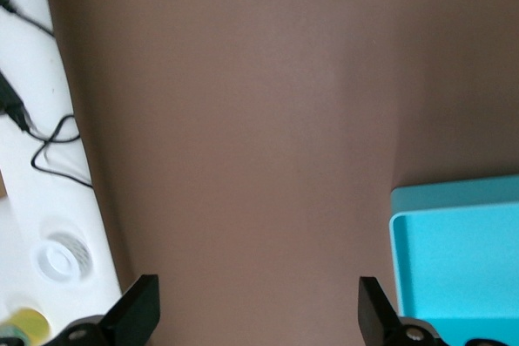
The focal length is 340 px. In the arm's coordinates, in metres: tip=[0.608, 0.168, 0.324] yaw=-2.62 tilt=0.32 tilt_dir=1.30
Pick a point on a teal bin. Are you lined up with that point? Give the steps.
Teal bin: pixel (475, 242)
Spot straight below the gripper: (327, 128)
Offset right in the image ~ 0.208 m
Offset up in the image ~ -0.154 m
Image right, in the arm's axes = (cos(yaw), sin(yaw)) = (cos(-2.62), sin(-2.62)) = (-0.867, -0.498)
Image up, in the arm's axes = (-sin(yaw), cos(yaw)) = (0.498, -0.867)
Move = offset right * image right + offset up * image up = 0.208 * (-0.867, -0.498) + (-0.154) * (0.498, -0.867) = (-0.257, 0.030) m
New position = tip + move = (0.608, 0.168) + (-0.257, 0.030) = (0.351, 0.198) m
Length of the move = sqrt((-0.257)**2 + 0.030**2) = 0.259 m
Lined up (within 0.02 m)? 0.259 >= 0.02, so no
